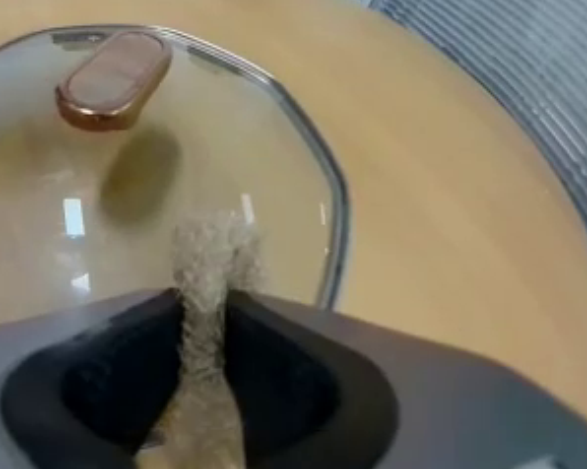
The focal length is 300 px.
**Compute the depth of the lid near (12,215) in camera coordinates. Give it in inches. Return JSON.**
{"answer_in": 4.5}

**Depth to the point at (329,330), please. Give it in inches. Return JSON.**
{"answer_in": 3.4}

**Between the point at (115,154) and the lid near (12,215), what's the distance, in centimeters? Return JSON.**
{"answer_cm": 7.2}

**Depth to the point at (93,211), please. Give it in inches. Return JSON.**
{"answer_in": 5.5}

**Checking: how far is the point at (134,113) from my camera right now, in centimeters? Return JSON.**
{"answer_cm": 10.4}

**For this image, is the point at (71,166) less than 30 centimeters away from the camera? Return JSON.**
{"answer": true}

